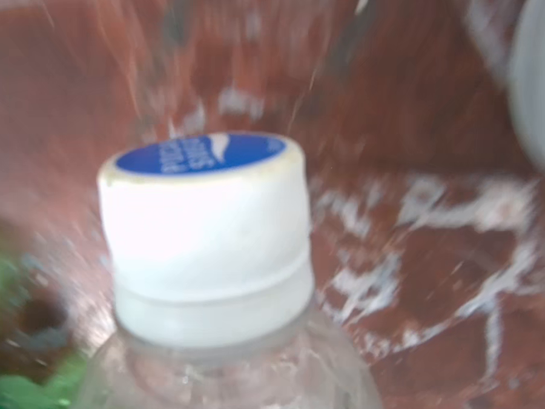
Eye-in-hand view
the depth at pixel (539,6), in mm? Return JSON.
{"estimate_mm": 130}

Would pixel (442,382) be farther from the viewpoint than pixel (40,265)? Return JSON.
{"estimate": true}

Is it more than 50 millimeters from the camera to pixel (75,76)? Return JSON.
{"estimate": true}

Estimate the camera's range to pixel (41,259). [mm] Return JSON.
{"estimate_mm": 129}

